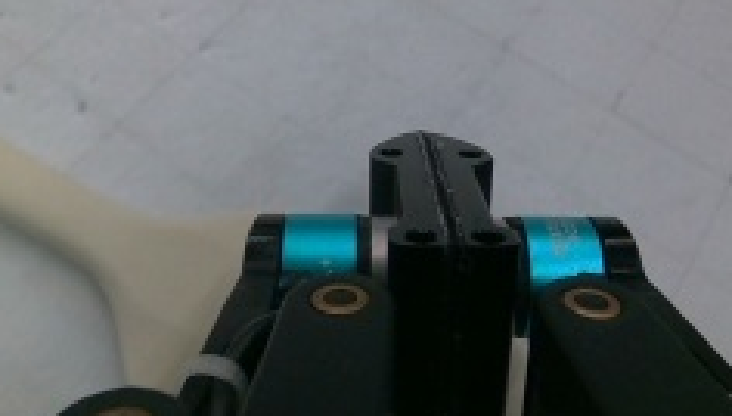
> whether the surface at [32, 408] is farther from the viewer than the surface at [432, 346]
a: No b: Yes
b
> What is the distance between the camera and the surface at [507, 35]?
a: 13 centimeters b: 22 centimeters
a
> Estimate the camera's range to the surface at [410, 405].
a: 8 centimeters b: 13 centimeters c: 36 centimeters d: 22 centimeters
a
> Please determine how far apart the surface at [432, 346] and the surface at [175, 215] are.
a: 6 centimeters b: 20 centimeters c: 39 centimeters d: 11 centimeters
a
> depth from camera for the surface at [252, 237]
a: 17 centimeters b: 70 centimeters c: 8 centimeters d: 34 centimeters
c
